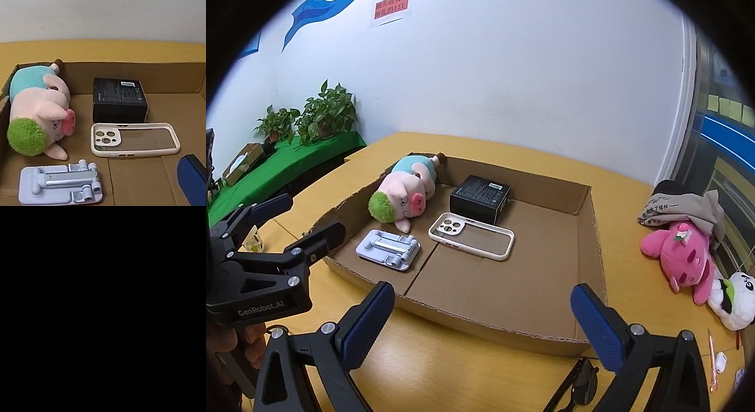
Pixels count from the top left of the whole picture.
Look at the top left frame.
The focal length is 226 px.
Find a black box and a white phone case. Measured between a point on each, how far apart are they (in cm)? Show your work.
Black box: at (120, 98), depth: about 41.4 cm
White phone case: at (135, 139), depth: about 37.8 cm
Gap in the image plane: about 7.3 cm
Depth gap = 41.4 - 37.8 = 3.6 cm
Total distance = sqrt(gap in the image plane^2 + depth gap^2) = sqrt(7.3^2 + 3.6^2) = 8.1 cm
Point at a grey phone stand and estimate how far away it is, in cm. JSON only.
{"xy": [60, 183], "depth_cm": 26.9}
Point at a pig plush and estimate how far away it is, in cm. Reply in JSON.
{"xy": [40, 111], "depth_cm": 30.7}
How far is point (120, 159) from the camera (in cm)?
34.1
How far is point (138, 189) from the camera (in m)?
0.287
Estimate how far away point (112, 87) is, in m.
0.449
